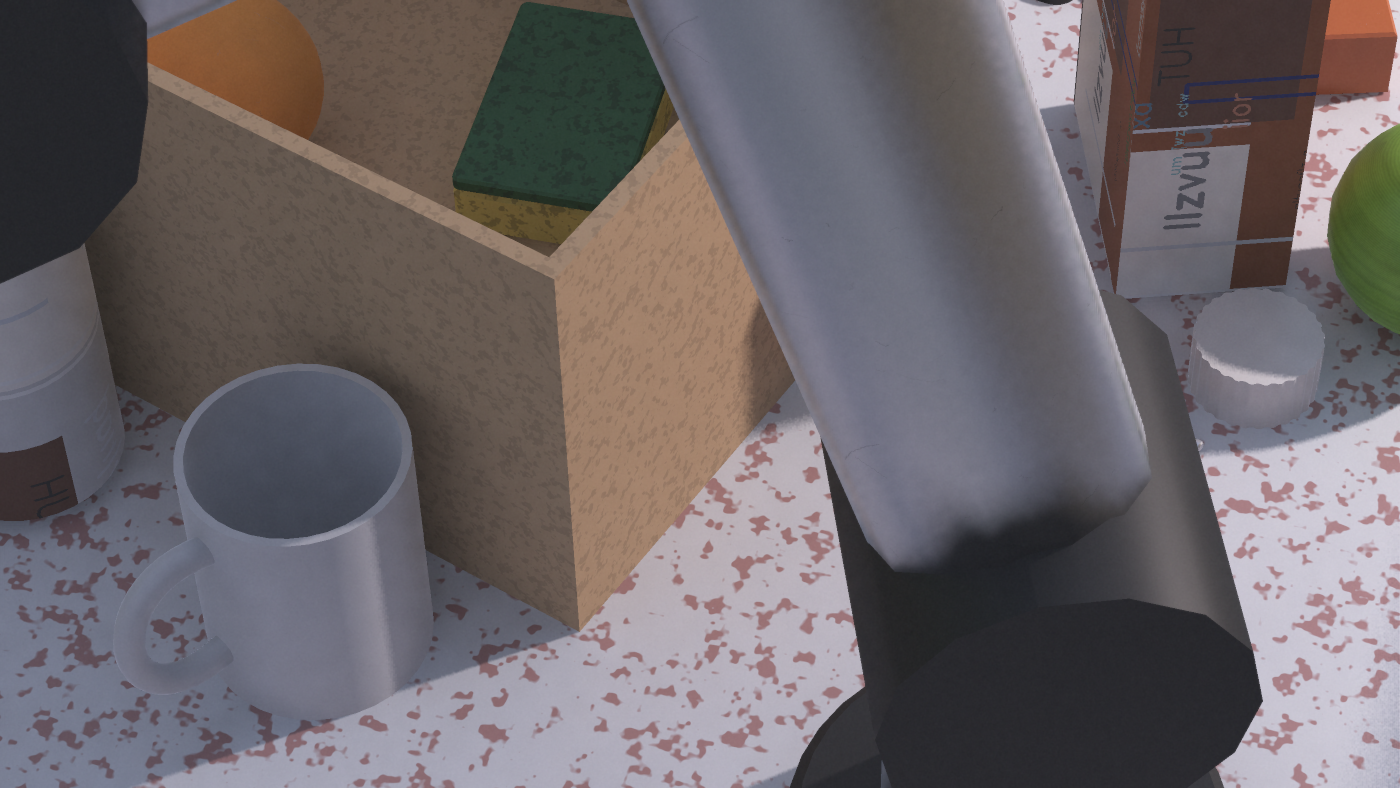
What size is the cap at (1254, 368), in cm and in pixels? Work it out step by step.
Actual span ≈ 5.0 cm
Edge pixels: (1247, 427), (1265, 289)
Span in pixels = √((1265 - 1247)² + (427 - 289)²) = 139 px
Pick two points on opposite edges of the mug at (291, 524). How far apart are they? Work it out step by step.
Actual span ≈ 11.4 cm
Edge pixels: (259, 708), (320, 365)
Span in pixels = √((320 - 259)² + (708 - 365)²) = 348 px
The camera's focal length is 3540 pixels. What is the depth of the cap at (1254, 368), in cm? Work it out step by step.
Distance = focal length × actual span / span in pixels = 3540 × 5.0 / 139 = 127.3 cm
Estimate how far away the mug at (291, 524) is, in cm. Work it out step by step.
Distance = focal length × actual span / span in pixels = 3540 × 11.4 / 348 = 116.0 cm
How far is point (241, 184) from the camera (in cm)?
109.7
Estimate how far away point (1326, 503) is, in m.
1.189
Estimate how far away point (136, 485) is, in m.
1.203
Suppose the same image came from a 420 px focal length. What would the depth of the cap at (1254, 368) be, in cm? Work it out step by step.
Distance = focal length × actual span / span in pixels = 420 × 5.0 / 139 = 15.1 cm
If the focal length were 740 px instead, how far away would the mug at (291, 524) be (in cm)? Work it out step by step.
Distance = focal length × actual span / span in pixels = 740 × 11.4 / 348 = 24.2 cm
